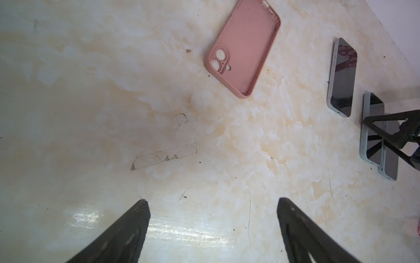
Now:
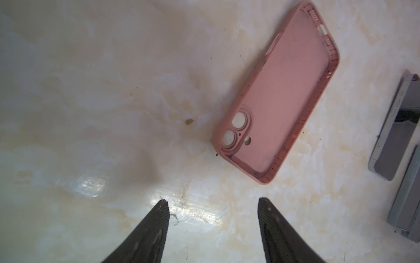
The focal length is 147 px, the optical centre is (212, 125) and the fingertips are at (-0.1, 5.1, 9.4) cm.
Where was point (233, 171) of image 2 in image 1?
[222, 89]
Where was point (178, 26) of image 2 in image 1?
out of view
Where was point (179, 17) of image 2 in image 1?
out of view
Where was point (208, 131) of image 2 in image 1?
[201, 59]
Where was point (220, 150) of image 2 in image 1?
[211, 71]
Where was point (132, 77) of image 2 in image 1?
[152, 20]
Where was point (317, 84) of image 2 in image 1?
[270, 38]
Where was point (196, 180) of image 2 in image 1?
[197, 91]
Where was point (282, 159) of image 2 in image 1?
[254, 83]
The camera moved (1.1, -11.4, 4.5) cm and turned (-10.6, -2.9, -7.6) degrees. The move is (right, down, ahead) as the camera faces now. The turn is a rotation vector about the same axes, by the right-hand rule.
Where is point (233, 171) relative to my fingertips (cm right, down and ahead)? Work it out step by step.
In image 1: (222, 89)
Lens distortion: small
With the camera's turn undone = (222, 89) rotated by (10.6, 2.9, 7.6) degrees = (237, 61)
Shift in y = 61 - 171 = -110 px
Pixels from centre = 61 - 125 = -64 px
Depth = (focal length × move down - pixels from centre × move ahead) / shift = (147 × (-11.4) - (-64) × 4.5) / (-110) = (-1675.8 - (-288)) / (-110) = -1387.8 / (-110) = 12.6 cm
Right of the camera ≈ 1.8 cm
Down from the camera ≈ 3.7 cm
From the fingertips = (right, down, depth) - fingertips = (1.8, 3.7, 12.6) - (-0.1, 5.1, 9.4) = (1.9, -1.4, 3.2) cm
If I closed now, would that point be between the fingertips? no
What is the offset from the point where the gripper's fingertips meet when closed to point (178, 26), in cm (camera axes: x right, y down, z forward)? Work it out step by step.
In image 1: out of view, so can't triangulate
Depth ≈ 10.2 cm
Right of the camera ≈ -2.4 cm
Down from the camera ≈ -6.4 cm
From the fingertips = (right, down, depth) - fingertips = (-2.4, -6.4, 10.2) - (-0.1, 5.1, 9.4) = (-2.3, -11.5, 0.8) cm
If I closed now, would that point be between the fingertips? no
